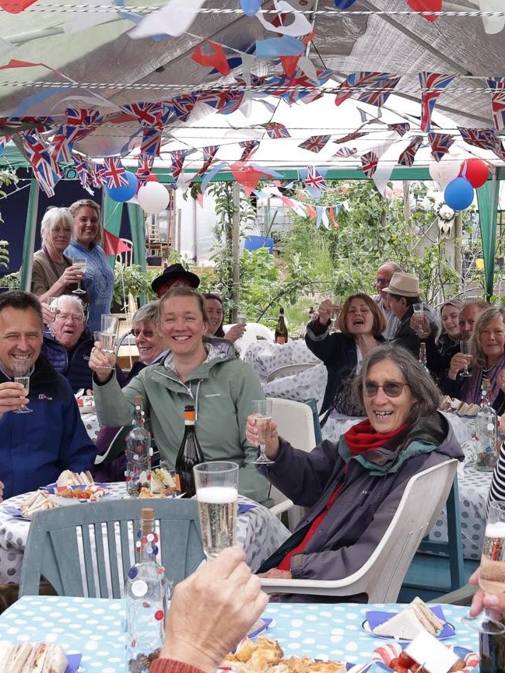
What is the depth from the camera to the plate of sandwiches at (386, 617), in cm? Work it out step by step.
Edge pixels: (363, 627), (453, 626)
Real span parallel to the image plane: about 22.0 cm
Span in pixels = sqrt((453 - 363)^2 + (627 - 626)^2) = 90 px
Focal length: about 1070 px
Distance = focal length * real span / span in pixels = 1070 * 22.0 / 90 = 261.6 cm
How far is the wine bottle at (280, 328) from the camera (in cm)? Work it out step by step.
Edge pixels: (281, 307), (281, 344)
Real span parallel to the image plane: about 34.9 cm
Span in pixels = 344 - 307 = 37 px
Distance = focal length * real span / span in pixels = 1070 * 34.9 / 37 = 1009.3 cm
